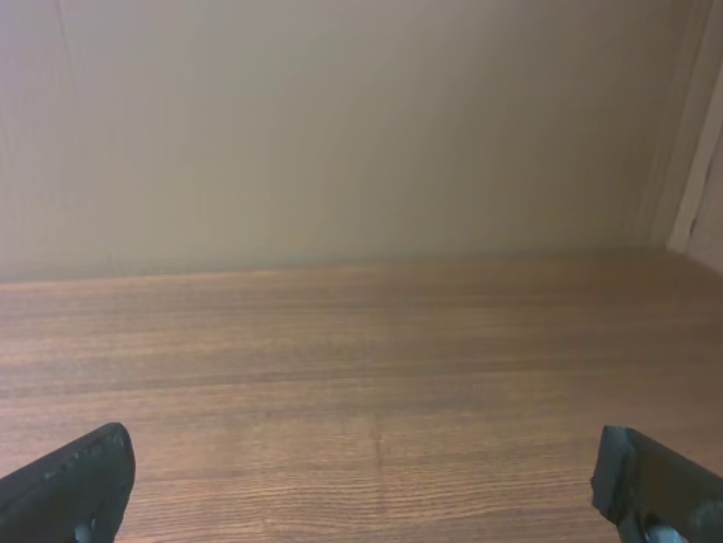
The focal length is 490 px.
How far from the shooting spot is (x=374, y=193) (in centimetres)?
62.2

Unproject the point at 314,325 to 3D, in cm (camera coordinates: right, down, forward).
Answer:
(-4.9, 5.5, 50.7)

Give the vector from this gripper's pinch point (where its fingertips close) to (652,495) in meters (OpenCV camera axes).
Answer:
(0.045, 0.001, -0.018)

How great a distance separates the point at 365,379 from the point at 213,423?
0.129 m

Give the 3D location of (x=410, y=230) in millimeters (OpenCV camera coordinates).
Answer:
(65, -54, 646)

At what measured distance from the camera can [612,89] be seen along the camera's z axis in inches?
23.62

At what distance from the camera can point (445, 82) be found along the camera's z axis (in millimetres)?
576

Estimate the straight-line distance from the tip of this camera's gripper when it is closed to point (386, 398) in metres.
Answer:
0.313

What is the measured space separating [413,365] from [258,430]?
0.485 feet

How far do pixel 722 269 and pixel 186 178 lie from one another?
0.690m

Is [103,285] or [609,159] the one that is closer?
[103,285]

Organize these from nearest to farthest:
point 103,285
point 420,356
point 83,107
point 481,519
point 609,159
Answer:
point 481,519 < point 420,356 < point 83,107 < point 103,285 < point 609,159

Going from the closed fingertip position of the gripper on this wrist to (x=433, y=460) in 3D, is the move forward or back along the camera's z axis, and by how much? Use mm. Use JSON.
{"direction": "forward", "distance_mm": 246}

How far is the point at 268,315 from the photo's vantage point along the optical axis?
52.3 centimetres

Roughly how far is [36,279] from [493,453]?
574 millimetres

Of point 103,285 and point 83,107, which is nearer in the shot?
point 83,107

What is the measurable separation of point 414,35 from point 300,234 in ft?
0.895

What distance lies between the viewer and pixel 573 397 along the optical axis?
0.400m

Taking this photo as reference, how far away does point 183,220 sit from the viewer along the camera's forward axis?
0.608 m

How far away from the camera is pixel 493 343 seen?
18.62 inches

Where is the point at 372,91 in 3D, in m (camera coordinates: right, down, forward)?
(0.014, -0.211, 0.572)

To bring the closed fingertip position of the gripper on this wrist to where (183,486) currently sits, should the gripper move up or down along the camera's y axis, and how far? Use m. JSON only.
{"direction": "down", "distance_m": 0.106}

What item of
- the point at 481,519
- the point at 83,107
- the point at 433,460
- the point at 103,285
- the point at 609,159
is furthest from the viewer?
the point at 609,159

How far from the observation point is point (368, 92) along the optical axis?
572 millimetres

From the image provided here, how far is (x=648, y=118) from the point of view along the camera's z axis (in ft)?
2.034

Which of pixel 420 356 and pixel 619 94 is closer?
pixel 420 356

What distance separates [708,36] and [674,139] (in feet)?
0.407
